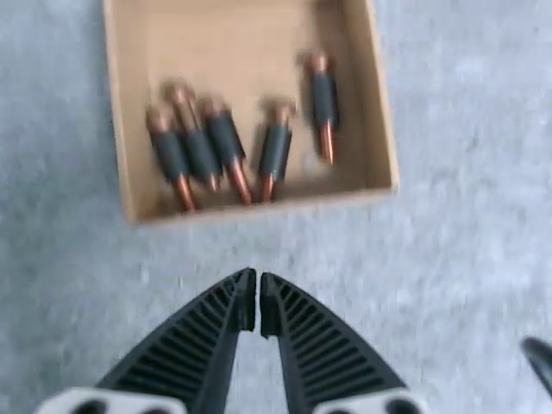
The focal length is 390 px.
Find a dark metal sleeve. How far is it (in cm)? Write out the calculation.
Location: (167, 147)
Edge pixels: (163, 132), (178, 176)
Apparent size = √((178 - 163)² + (176 - 132)²) = 46 px
True size ≈ 3.0 cm
Distance = focal length · true size / apparent size = 390 · 3.0 / 46 = 25.4 cm
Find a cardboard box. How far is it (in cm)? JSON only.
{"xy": [238, 49], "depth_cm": 26.9}
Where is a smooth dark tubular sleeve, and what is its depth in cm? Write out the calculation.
Location: (277, 144)
Edge pixels: (271, 173), (280, 125)
Apparent size = √((280 - 271)² + (173 - 125)²) = 49 px
True size ≈ 3.1 cm
Distance = focal length · true size / apparent size = 390 · 3.1 / 49 = 24.7 cm
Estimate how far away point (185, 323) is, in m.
0.10
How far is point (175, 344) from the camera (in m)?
0.09
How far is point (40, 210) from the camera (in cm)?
26.1
